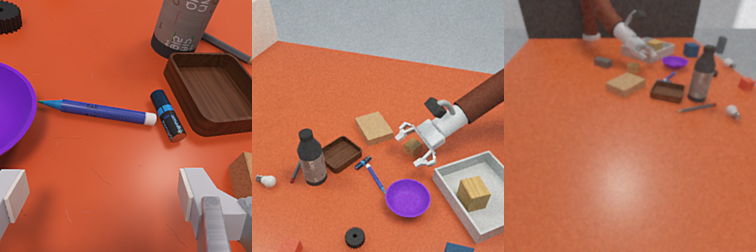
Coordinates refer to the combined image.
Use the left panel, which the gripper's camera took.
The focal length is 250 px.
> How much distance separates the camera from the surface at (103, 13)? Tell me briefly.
The camera sees the surface at (103, 13) at a depth of 12.5 in.
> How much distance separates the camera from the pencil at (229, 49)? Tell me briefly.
The camera sees the pencil at (229, 49) at a depth of 12.2 in.
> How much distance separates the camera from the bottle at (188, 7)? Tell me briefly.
The camera sees the bottle at (188, 7) at a depth of 9.2 in.
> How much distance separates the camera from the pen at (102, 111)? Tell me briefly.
The camera sees the pen at (102, 111) at a depth of 7.9 in.
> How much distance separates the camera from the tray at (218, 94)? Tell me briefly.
The camera sees the tray at (218, 94) at a depth of 10.1 in.
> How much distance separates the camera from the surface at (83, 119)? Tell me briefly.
The camera sees the surface at (83, 119) at a depth of 8.1 in.
